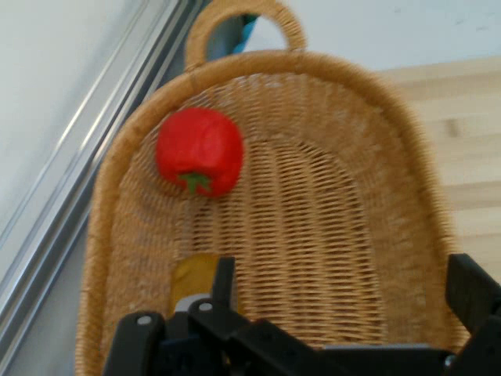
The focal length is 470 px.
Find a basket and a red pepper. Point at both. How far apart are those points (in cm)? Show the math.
Basket: at (333, 219), depth ≈ 39.9 cm
Red pepper: at (199, 144), depth ≈ 38.1 cm
Difference across the image ≈ 12.7 cm
Depth difference = 39.9 − 38.1 = 1.8 cm
Straight-line distance = √(difference across the image² + depth difference²) = √(12.7² + 1.8²) = 12.8 cm
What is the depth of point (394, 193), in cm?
37.6
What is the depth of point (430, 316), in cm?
32.6
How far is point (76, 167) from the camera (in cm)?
50.7
